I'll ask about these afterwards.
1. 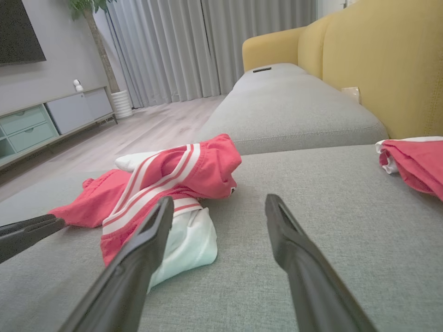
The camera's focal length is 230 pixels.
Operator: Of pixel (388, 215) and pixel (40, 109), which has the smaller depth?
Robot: Pixel (388, 215).
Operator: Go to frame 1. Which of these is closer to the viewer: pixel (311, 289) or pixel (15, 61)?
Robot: Pixel (311, 289).
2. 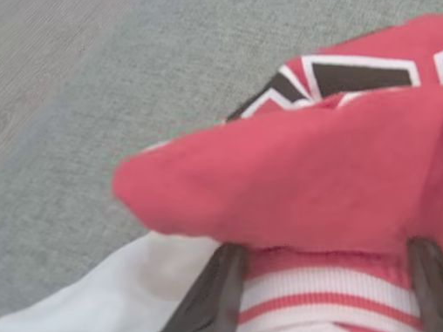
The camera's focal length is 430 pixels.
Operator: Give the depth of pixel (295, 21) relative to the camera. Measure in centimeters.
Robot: 16.0 centimeters.
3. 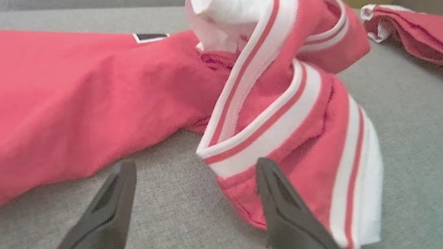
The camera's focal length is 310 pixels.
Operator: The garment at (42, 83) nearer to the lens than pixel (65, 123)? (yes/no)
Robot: No.
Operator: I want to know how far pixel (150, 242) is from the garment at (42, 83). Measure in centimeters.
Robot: 10.9 centimeters.
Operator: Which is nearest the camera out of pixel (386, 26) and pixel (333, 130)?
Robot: Pixel (333, 130).
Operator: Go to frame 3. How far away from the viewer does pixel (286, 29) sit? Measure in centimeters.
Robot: 16.1 centimeters.
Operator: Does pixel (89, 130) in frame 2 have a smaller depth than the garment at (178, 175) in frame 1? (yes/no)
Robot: Yes.
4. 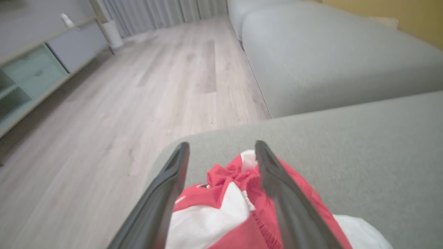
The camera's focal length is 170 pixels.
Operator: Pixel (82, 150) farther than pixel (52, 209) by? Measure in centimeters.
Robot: 27.2 centimeters.
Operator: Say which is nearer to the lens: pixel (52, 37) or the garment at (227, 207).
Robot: The garment at (227, 207).
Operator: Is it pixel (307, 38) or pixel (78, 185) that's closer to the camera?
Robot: Pixel (307, 38).
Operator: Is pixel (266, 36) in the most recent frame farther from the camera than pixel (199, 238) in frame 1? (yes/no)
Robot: Yes.
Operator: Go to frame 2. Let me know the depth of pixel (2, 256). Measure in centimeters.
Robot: 14.1 centimeters.
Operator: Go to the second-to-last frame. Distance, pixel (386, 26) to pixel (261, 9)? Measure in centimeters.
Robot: 31.2 centimeters.
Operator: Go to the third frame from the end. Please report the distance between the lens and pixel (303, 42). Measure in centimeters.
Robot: 15.5 centimeters.
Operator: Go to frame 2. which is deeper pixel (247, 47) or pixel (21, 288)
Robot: Pixel (247, 47).
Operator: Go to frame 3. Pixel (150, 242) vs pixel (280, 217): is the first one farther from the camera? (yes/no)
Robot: Yes.
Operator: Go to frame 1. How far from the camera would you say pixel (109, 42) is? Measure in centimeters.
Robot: 376.2 centimeters.
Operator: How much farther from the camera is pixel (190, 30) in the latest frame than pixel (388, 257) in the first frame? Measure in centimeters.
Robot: 245.5 centimeters.
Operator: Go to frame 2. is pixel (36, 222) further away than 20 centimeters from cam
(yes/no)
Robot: No.
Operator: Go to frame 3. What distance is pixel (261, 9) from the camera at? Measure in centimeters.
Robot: 15.6 centimeters.
